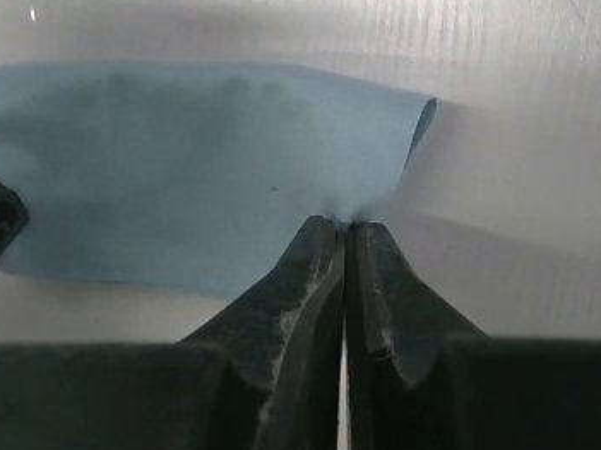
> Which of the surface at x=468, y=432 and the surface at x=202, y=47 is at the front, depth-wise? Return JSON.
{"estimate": "surface at x=468, y=432"}
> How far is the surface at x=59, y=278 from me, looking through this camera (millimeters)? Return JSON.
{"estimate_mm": 206}
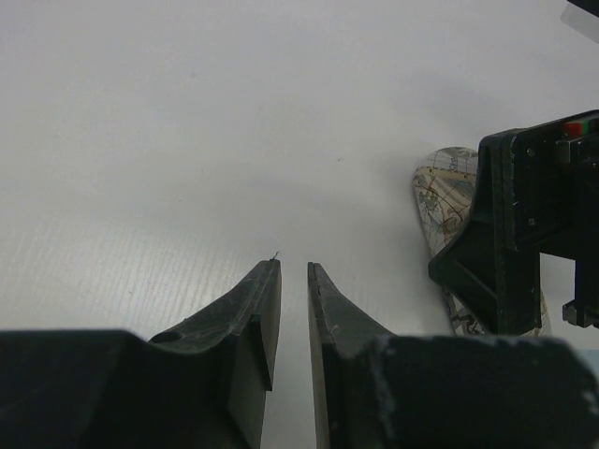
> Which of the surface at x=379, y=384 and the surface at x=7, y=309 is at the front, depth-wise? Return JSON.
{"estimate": "surface at x=379, y=384"}
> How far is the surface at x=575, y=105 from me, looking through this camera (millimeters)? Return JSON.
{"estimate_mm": 360}
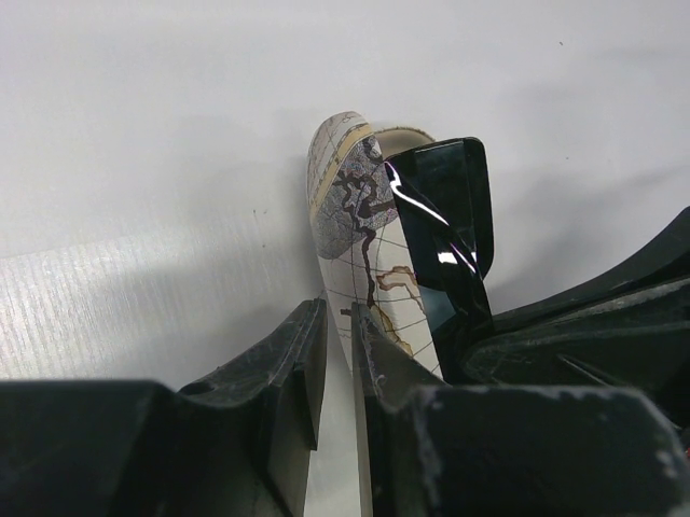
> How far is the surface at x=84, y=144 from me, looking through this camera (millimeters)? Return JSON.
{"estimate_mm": 169}
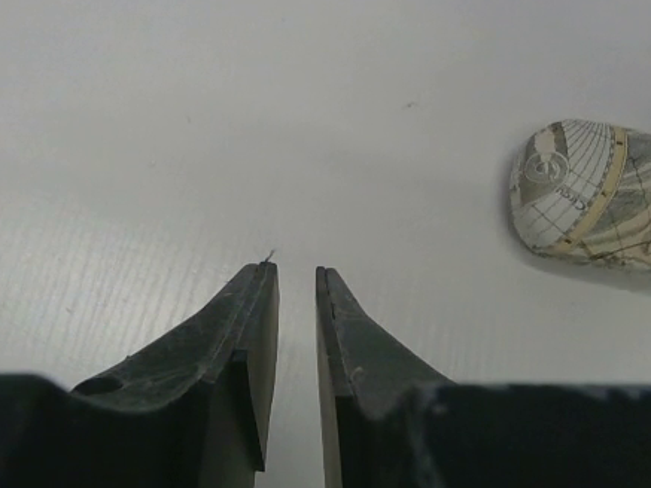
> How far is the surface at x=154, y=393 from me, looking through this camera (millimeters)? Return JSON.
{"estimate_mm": 70}
